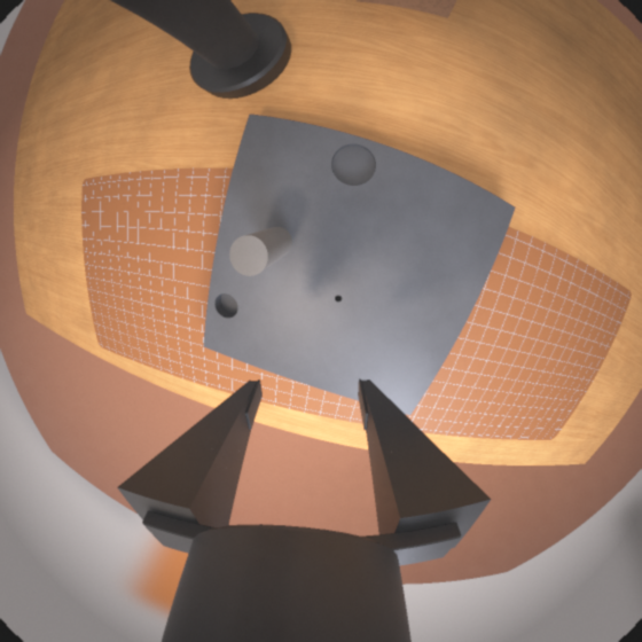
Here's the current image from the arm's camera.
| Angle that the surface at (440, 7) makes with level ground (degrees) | 90 |
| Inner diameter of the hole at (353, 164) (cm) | 3 |
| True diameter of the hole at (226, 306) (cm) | 2 |
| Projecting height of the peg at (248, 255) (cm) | 6 |
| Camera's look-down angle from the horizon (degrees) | 65 |
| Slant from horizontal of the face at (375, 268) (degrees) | 0 |
